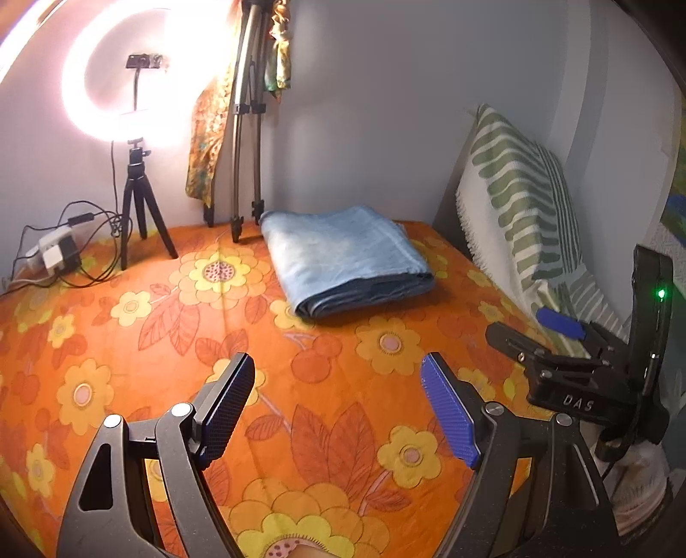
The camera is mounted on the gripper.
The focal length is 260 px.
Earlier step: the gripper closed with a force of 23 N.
Operator: If I'm looking through this camera, how far away is the orange flowered bedsheet at column 129, row 344? A rough figure will do.
Robot: 258mm
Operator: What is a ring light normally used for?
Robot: It gives even lighting for taking photos or videos.
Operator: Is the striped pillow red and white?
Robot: No, it's green and white.
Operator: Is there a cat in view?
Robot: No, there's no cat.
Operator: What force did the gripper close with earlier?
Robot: 23 N
Operator: Estimate depth: point column 507, row 387. A rough figure will do.
Robot: 321mm
